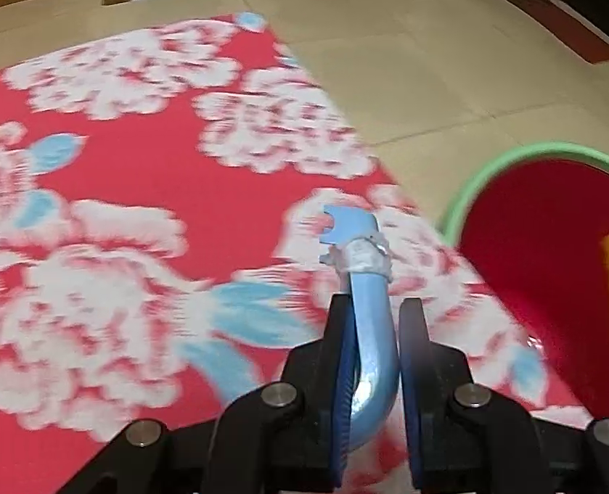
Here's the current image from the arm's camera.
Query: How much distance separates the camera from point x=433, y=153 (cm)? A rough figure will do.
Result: 109 cm.
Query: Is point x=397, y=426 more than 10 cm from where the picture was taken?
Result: Yes.
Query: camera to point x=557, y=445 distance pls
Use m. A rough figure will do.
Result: 0.06 m.
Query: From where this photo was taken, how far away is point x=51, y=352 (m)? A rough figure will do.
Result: 0.17 m.
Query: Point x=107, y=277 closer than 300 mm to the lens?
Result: Yes.
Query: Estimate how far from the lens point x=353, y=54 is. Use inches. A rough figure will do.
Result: 51 in.
